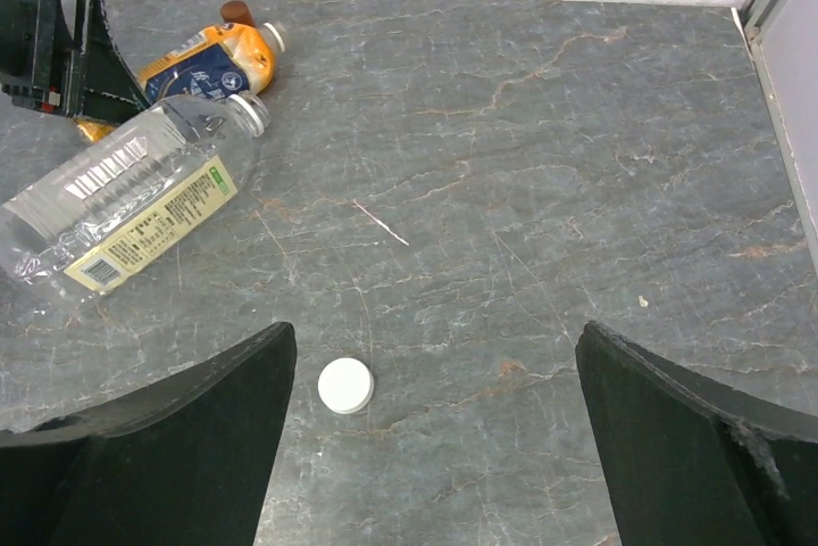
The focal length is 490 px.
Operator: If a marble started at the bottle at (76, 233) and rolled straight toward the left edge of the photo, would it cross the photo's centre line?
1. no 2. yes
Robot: 1. no
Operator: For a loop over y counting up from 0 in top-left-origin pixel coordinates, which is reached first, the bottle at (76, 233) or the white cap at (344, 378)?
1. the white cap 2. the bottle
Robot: 2. the bottle
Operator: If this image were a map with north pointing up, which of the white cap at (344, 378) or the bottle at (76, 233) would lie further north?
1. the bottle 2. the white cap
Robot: 1. the bottle
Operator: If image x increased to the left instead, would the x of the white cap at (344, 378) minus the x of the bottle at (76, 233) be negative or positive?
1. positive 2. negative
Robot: 2. negative
